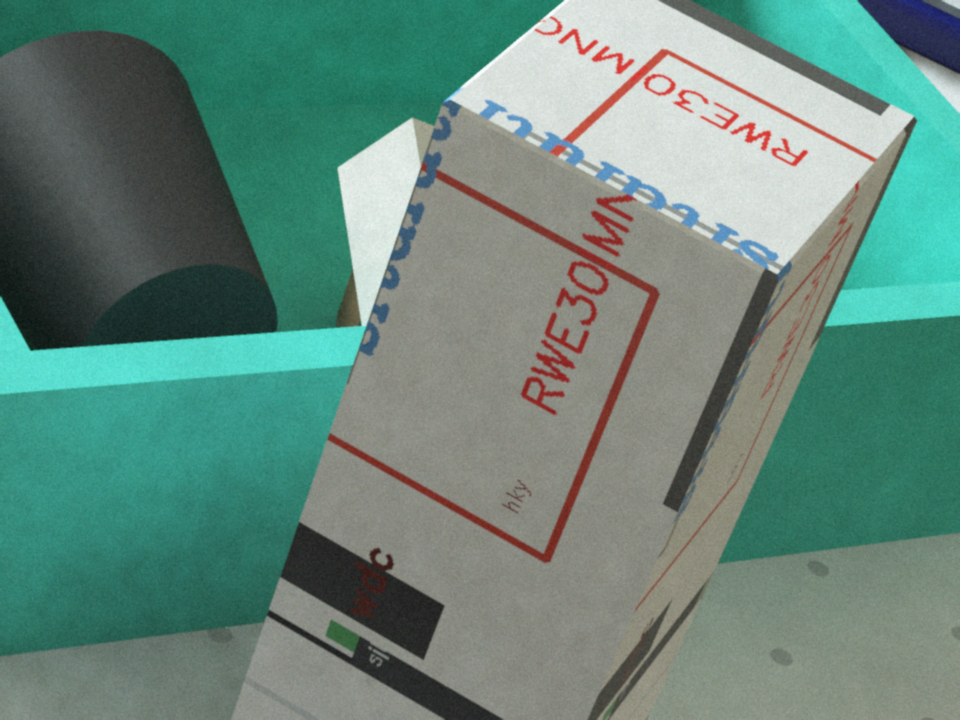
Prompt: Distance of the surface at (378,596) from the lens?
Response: 57 cm.

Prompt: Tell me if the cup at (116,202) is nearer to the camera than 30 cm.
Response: No.

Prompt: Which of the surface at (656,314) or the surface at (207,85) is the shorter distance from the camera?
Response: The surface at (656,314).

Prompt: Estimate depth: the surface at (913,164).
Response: 82 cm.

